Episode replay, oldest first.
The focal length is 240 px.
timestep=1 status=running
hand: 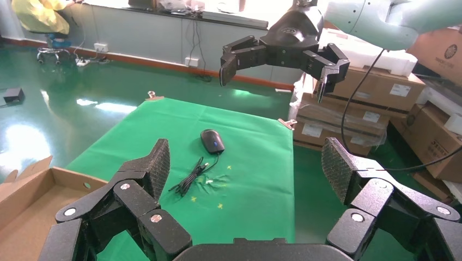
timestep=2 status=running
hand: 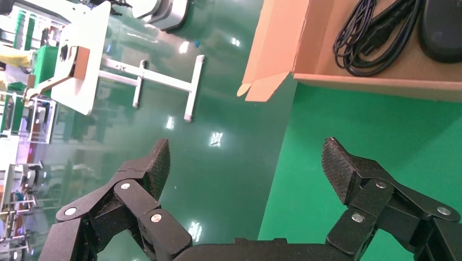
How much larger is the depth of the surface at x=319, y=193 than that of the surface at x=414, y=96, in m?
That's about 0.08 m.

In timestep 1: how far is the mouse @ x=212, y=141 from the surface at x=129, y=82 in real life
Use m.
Just about 2.38 m.

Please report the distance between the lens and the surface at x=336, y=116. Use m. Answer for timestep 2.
Around 0.33 m.

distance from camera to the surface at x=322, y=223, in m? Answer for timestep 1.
1.37 m or so.

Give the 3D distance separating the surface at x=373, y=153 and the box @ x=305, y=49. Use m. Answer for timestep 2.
About 0.16 m, straight-line.

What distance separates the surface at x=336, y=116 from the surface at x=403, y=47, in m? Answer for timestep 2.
I'd say 0.11 m.

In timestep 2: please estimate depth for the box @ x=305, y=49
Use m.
Approximately 0.32 m.

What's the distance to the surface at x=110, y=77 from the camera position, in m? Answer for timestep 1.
Looks like 2.78 m.

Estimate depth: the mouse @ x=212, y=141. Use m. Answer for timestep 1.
That's 0.70 m.

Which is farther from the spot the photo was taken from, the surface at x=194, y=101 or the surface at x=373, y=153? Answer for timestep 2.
The surface at x=194, y=101 is more distant.

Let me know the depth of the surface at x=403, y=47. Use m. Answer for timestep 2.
It's 0.27 m away.

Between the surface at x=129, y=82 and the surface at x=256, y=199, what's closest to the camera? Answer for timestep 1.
The closer one is the surface at x=256, y=199.

